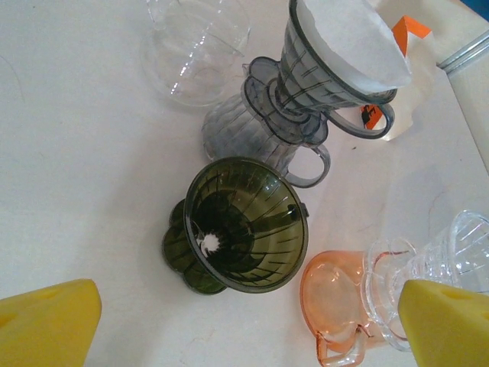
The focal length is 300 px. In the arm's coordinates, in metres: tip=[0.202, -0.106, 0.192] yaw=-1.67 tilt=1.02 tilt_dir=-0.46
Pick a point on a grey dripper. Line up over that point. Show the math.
Grey dripper: pixel (309, 67)
Where the gripper would land: (135, 319)
Offset right in the picture ≈ 0.056 m
Offset up in the picture ≈ 0.144 m
Picture right, in the arm's axes = (cos(yaw), sin(yaw)) = (cos(-1.67), sin(-1.67)) = (-0.099, -0.995)
Picture up, in the arm's axes = (-sin(yaw), cos(yaw)) = (0.995, -0.099)
Move = offset right × picture right + offset up × picture up = 0.056 × (-0.099, -0.995) + 0.144 × (0.995, -0.099) = (0.138, -0.070) m
New position = tip + move = (0.202, -0.106) + (0.138, -0.070) = (0.340, -0.176) m
Length of the move = √(0.138² + (-0.070)²) = 0.155 m
Lined up to begin with (within 0.02 m)? 0.155 ≥ 0.02, so no
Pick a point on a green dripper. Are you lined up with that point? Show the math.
Green dripper: pixel (244, 225)
Where the gripper would land: (135, 319)
Offset right in the picture ≈ 0.081 m
Offset up in the picture ≈ 0.081 m
Picture right, in the arm's axes = (cos(yaw), sin(yaw)) = (cos(-1.67), sin(-1.67)) = (-0.099, -0.995)
Picture up, in the arm's axes = (-sin(yaw), cos(yaw)) = (0.995, -0.099)
Move = offset right × picture right + offset up × picture up = 0.081 × (-0.099, -0.995) + 0.081 × (0.995, -0.099) = (0.073, -0.089) m
New position = tip + move = (0.202, -0.106) + (0.073, -0.089) = (0.275, -0.195) m
Length of the move = √(0.073² + (-0.089)²) = 0.115 m
Lined up (within 0.02 m)? 0.115 ≥ 0.02, so no
